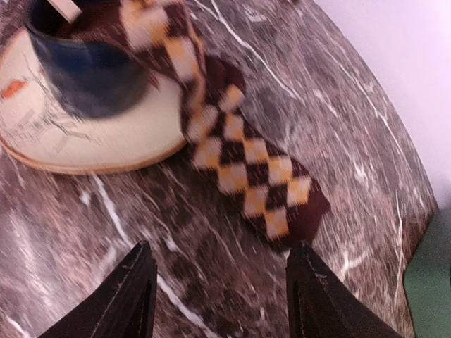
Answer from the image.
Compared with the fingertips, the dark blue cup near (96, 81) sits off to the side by 7.3 centimetres to the left.
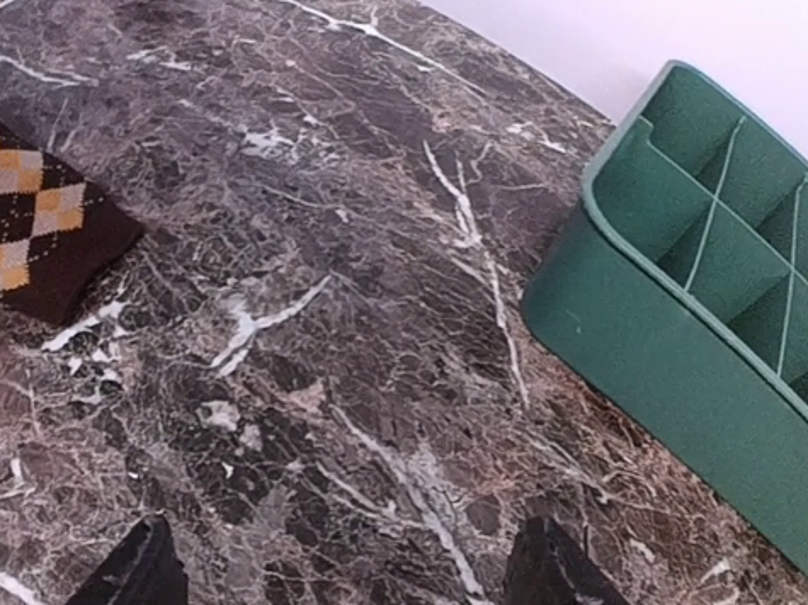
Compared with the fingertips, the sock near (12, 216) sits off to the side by 14.5 centimetres to the left.
